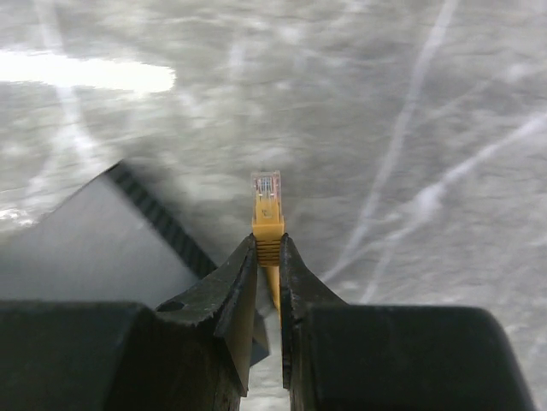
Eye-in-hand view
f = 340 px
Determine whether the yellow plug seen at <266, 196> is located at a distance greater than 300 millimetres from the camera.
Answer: No.
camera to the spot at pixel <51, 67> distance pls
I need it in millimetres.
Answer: 120 millimetres.
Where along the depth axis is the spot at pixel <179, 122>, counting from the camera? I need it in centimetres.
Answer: 13 centimetres.
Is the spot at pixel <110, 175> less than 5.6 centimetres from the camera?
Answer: No.
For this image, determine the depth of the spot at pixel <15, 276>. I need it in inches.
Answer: 5 inches.
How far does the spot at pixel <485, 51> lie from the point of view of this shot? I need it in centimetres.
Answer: 14 centimetres.
